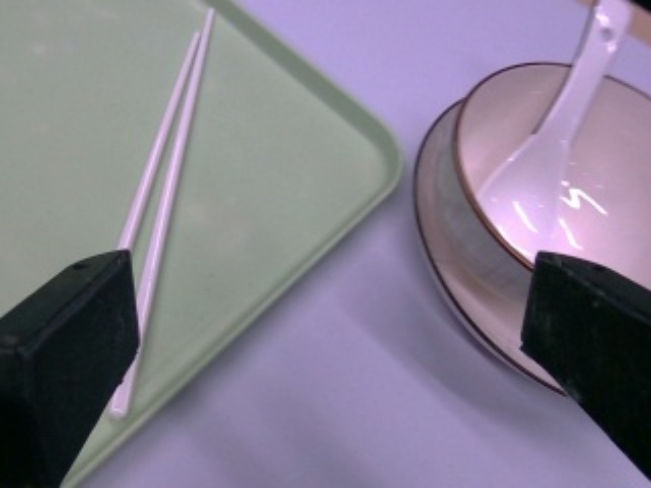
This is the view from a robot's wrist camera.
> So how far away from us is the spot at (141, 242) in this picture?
~20.4 cm
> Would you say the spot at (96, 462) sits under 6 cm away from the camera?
No
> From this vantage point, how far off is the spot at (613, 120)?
~21.8 cm
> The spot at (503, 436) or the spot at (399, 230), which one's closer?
The spot at (503, 436)
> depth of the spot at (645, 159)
~21.6 cm
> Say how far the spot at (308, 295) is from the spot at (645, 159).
~17.0 cm
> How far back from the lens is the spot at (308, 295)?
~21.2 cm
